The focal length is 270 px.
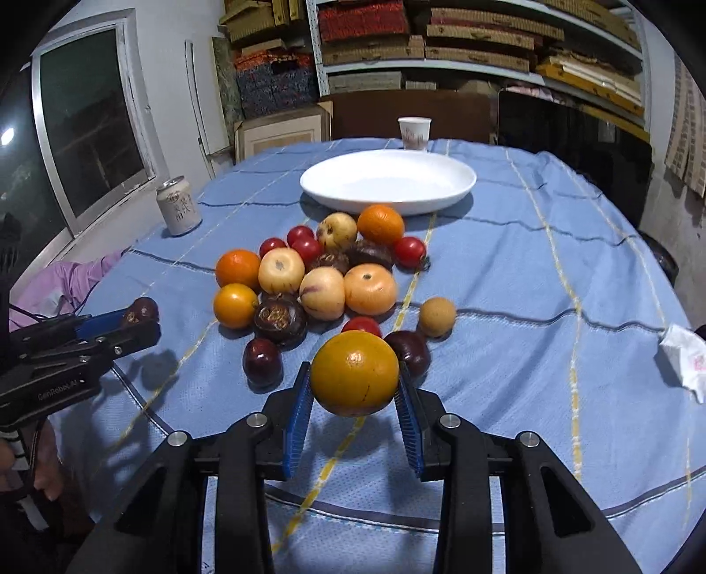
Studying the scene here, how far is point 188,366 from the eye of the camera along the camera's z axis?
19.1cm

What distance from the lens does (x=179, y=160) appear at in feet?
3.703

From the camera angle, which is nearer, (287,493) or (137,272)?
(287,493)

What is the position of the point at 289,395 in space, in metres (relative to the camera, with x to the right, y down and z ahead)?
(-0.024, 0.034, 0.093)

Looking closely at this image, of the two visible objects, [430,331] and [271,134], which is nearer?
[430,331]

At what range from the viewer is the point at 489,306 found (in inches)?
8.04

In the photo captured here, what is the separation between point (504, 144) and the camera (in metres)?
1.012

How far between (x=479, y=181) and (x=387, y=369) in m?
0.432

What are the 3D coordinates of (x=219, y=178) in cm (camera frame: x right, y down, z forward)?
(-32.5, -29.5, 54.9)

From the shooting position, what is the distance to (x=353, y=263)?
9.20 inches

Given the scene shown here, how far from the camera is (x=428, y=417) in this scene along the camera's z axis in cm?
8.2

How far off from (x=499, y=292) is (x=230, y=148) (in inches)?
71.45

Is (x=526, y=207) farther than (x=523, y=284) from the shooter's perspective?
Yes

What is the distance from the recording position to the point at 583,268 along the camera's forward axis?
220 mm

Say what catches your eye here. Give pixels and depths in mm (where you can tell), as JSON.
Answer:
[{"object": "small paper cup", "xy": [414, 127], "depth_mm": 484}, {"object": "small tan fruit", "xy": [437, 317], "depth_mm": 182}, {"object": "crumpled white tissue", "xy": [684, 353]}, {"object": "drink can", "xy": [179, 212], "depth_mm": 354}, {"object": "wide white plate", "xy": [388, 183], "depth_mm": 393}]

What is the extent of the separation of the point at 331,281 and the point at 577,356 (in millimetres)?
201

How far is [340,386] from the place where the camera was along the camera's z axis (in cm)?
10.1

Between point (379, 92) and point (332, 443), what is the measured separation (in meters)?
1.502
